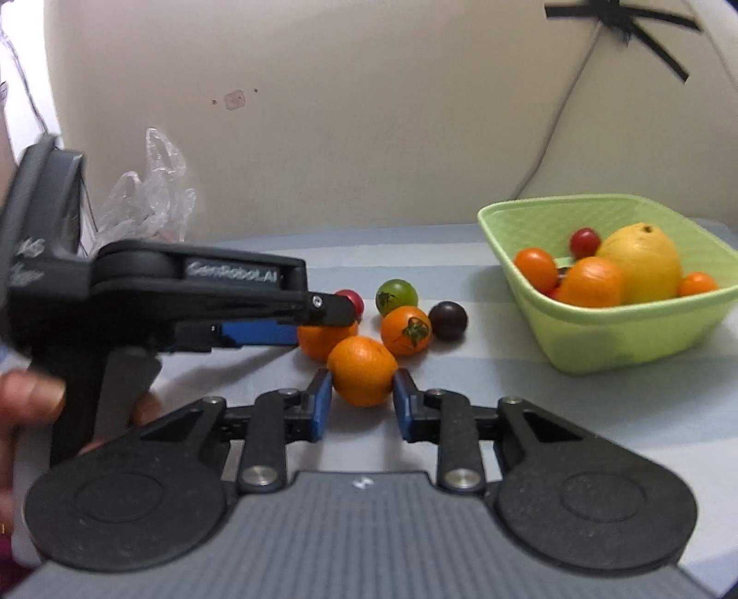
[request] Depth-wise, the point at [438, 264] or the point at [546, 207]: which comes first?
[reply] the point at [546, 207]
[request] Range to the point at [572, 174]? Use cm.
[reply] ~32.7 centimeters
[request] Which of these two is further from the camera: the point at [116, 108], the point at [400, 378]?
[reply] the point at [116, 108]
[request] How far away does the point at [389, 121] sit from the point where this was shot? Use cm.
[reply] ~37.0 centimeters
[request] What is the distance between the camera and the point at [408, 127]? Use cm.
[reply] ~36.7 centimeters
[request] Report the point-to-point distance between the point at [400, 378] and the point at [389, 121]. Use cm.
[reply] ~33.9 centimeters
